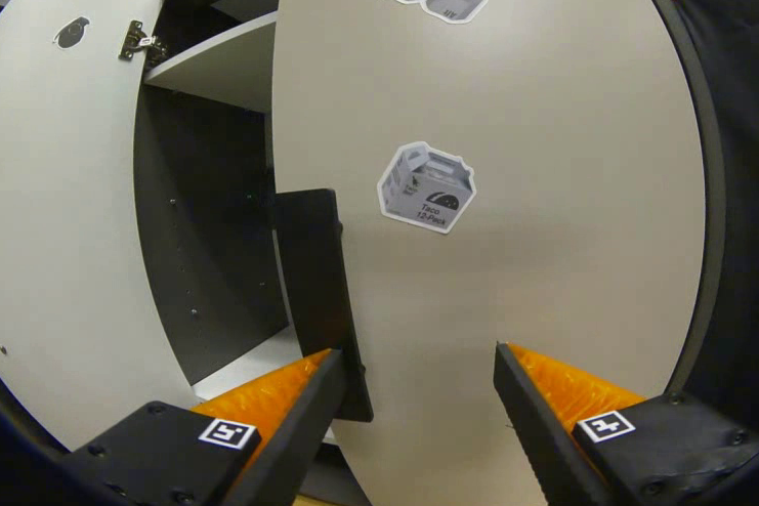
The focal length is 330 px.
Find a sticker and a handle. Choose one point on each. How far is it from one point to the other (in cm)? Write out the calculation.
Sticker: at (426, 185), depth ≈ 15.6 cm
Handle: at (320, 291), depth ≈ 13.6 cm
Gap across the image ≈ 7.1 cm
Depth gap = 15.6 − 13.6 = 2.0 cm
Total distance = √(gap across the image² + depth gap²) = √(7.1² + 2.0²) = 7.4 cm
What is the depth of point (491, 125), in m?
0.151
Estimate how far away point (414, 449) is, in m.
0.167
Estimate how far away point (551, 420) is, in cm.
7.4
